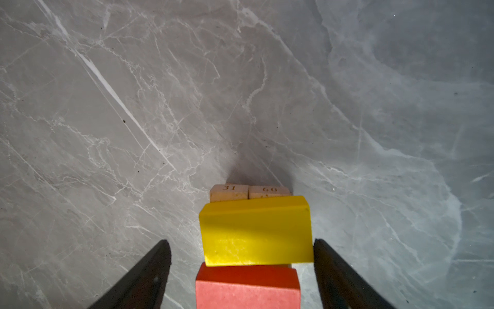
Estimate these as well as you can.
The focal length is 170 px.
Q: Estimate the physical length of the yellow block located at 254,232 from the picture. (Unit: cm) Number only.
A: 5.8
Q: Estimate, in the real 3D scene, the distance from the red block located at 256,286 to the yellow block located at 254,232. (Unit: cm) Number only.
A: 3.0
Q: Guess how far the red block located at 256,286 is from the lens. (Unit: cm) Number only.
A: 9.5
